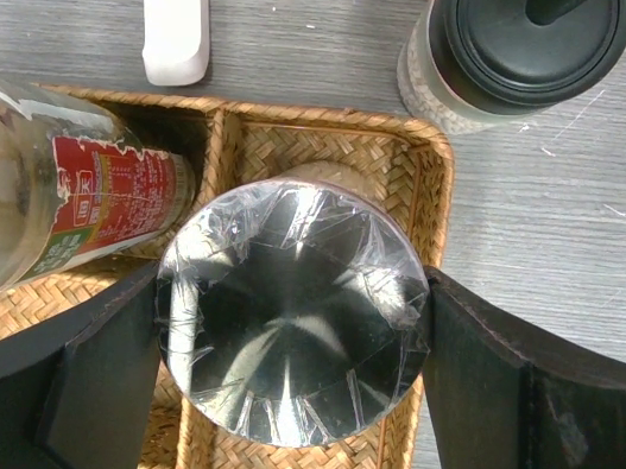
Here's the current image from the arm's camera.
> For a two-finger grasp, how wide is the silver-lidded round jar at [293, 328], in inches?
2.6
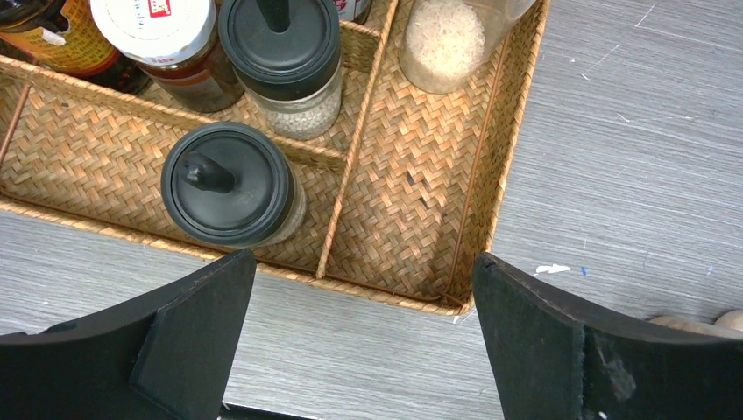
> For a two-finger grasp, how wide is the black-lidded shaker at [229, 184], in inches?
2.4
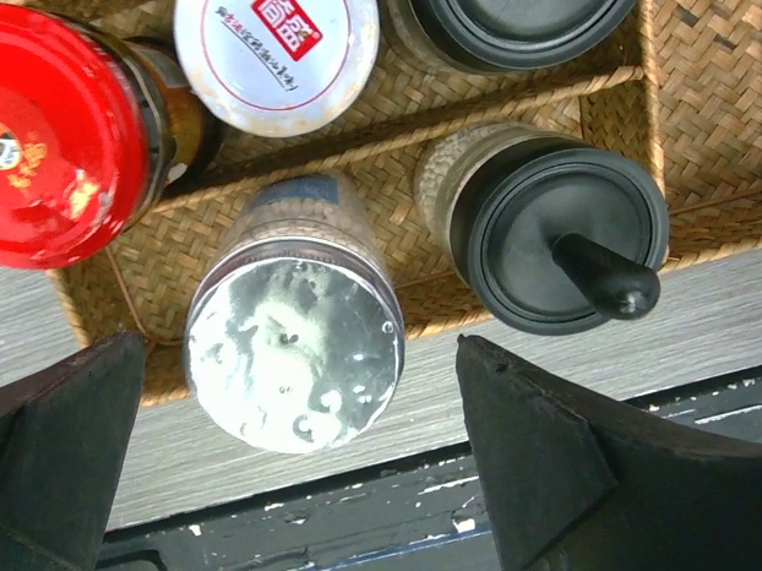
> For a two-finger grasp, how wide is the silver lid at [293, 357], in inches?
2.1
